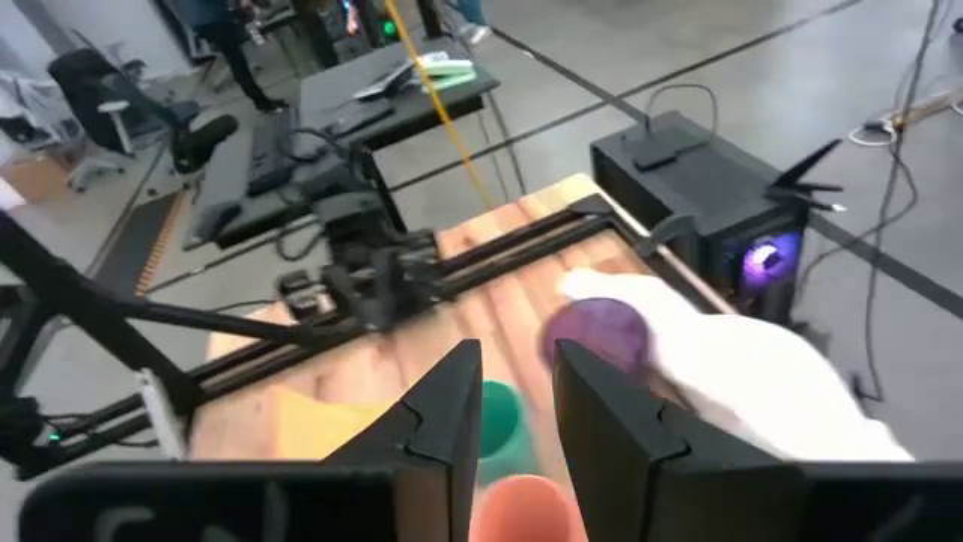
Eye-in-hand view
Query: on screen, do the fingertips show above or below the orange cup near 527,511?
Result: Above.
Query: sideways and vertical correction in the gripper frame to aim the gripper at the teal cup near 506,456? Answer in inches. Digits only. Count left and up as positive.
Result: -0.5, -8.6
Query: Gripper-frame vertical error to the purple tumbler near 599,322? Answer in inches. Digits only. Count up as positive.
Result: -5.3
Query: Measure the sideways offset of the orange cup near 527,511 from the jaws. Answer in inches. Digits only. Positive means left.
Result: -1.0
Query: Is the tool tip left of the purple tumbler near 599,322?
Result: Yes.
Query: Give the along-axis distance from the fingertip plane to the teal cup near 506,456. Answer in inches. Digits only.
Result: 8.5
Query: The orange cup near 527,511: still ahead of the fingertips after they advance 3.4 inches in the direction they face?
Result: Yes.
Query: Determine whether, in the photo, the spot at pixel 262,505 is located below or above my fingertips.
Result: Below.
